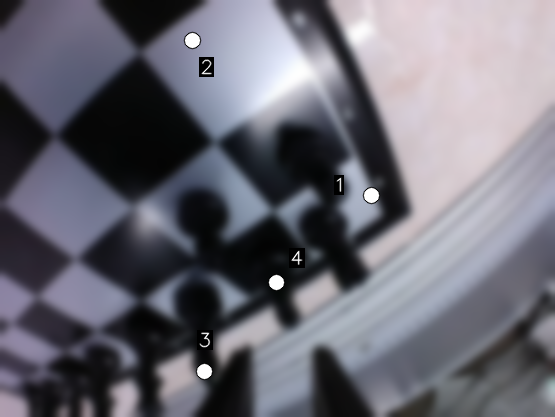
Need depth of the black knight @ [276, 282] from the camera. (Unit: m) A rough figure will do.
0.10 metres
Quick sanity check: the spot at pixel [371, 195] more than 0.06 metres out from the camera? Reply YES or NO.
YES
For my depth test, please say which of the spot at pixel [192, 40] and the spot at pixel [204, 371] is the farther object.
the spot at pixel [204, 371]
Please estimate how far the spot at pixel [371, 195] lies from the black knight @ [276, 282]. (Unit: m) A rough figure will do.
0.05 metres
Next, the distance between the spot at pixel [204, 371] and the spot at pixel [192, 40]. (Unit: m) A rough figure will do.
0.10 metres
